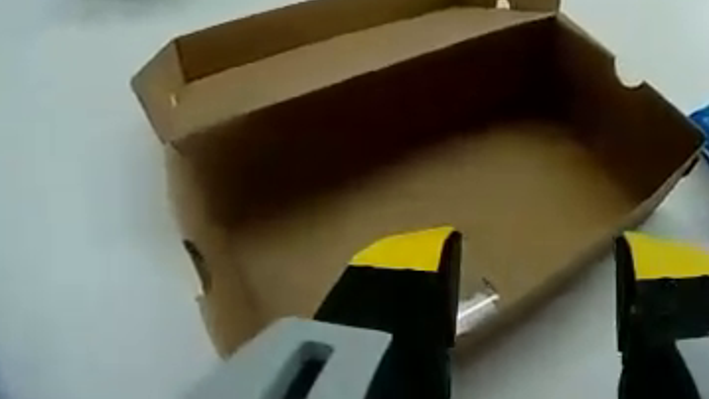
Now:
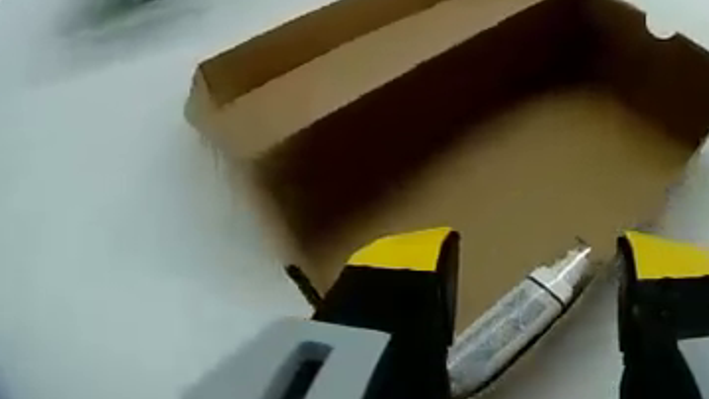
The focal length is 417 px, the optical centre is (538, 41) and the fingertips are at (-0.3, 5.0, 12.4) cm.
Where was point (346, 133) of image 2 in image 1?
[281, 132]
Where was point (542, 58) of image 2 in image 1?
[505, 88]
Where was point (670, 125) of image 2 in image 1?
[626, 179]
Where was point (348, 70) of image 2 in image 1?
[306, 67]
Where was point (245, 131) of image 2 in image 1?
[193, 110]
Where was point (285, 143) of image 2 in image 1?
[213, 131]
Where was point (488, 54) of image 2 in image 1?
[448, 75]
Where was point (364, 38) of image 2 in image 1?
[340, 38]
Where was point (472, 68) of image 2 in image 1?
[430, 87]
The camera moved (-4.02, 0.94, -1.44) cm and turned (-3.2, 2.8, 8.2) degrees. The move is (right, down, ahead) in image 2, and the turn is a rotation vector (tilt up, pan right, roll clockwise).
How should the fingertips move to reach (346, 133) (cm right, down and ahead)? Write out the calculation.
Match in image 1: (281, 132)
Lens distortion: too large to triangulate
Depth ≈ 21.6 cm
Right of the camera ≈ -11.0 cm
Down from the camera ≈ 5.2 cm
From the fingertips = (right, down, depth) - fingertips = (-11.0, 5.2, 21.6) - (-0.3, 5.0, 12.4) = (-10.7, 0.2, 9.2) cm
Between the fingers? no
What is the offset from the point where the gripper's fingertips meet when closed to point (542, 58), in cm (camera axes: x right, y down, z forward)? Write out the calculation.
Match in image 1: (505, 88)
Lens distortion: small
With the camera's turn undone = (505, 88) rotated by (3.2, -2.8, -8.2) degrees = (490, 70)
Disparity in x = 490 - 542 = -52 px
Pixels from centre = 490 - 538 = -48 px
Depth = (focal length × move right - pixels from centre × move ahead) / disparity = (417 × (-4.02) - (-48) × (-1.44)) / (-52) = (-1676.34 - 69.12) / (-52) = -1745.46 / (-52) = 33.6 cm
Right of the camera = (x - centre x) × depth / focal length = (542 - 538) × 33.6 / 417 = 0.3 cm
Down from the camera = (y - centre y) × depth / focal length = (58 - 41) × 33.6 / 417 = 1.4 cm
From the fingertips = (right, down, depth) - fingertips = (0.3, 1.4, 33.6) - (-0.3, 5.0, 12.4) = (0.6, -3.6, 21.2) cm
Between the fingers? no
